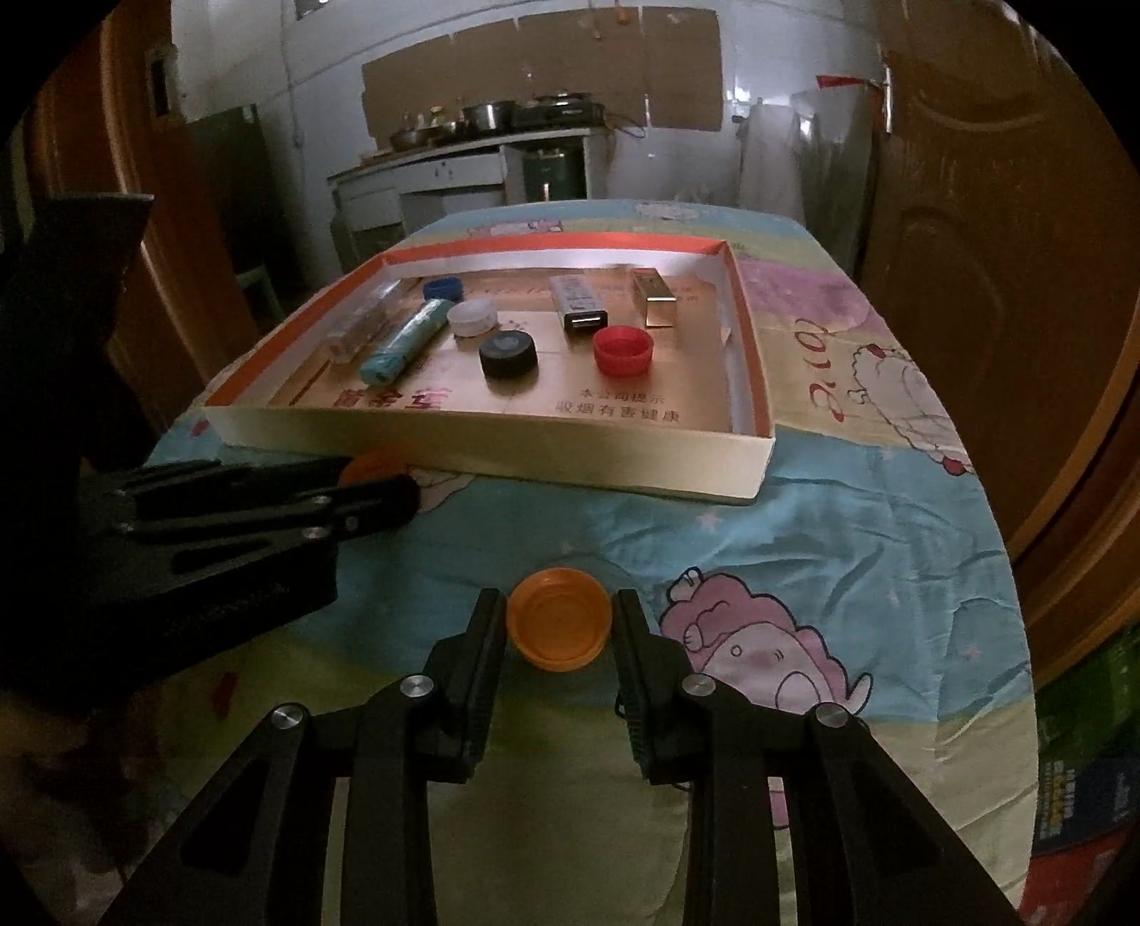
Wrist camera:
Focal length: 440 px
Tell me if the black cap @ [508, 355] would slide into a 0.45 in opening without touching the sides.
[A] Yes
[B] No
B
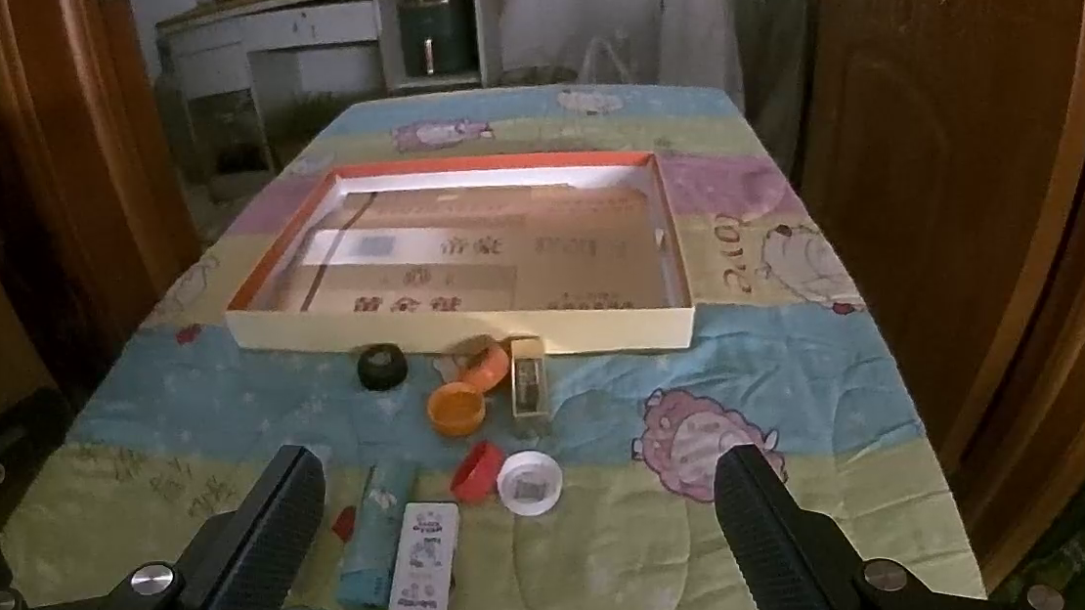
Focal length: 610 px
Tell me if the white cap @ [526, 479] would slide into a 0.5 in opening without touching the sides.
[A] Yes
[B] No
B
